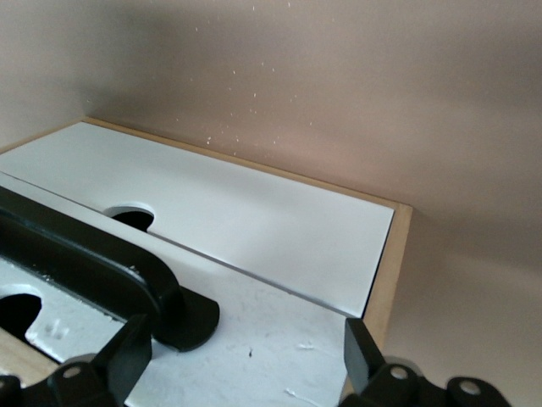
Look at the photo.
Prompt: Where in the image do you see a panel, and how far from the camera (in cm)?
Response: (279, 331), 16 centimeters

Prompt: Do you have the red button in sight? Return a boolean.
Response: false

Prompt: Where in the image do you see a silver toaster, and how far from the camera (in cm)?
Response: I don't see the silver toaster anywhere in the frame.

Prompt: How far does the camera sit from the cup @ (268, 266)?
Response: I'd need a view that shows the cup, and this one doesn't.

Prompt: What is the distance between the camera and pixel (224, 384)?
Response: 14 centimeters from the camera.

